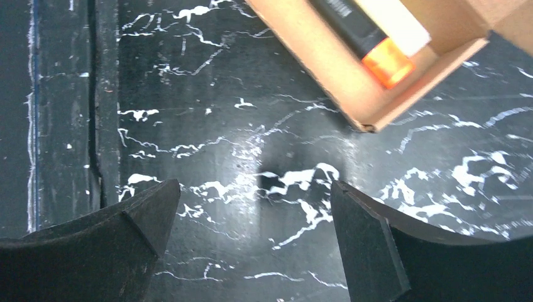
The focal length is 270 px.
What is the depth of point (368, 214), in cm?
9.5
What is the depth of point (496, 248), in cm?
4.4
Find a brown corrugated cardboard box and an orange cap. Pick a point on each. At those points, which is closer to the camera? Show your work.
Brown corrugated cardboard box: pixel (457, 21), depth ≈ 18.8 cm
Orange cap: pixel (385, 60), depth ≈ 21.3 cm
Comparison: 18.8 < 21.3
Closer: brown corrugated cardboard box
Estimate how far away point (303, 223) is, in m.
0.243
